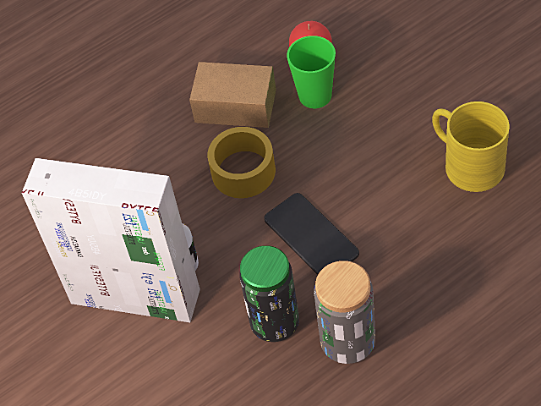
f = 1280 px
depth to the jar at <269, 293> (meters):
1.64
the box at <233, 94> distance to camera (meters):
1.92
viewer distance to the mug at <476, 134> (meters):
1.88
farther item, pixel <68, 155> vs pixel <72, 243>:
pixel <68, 155>
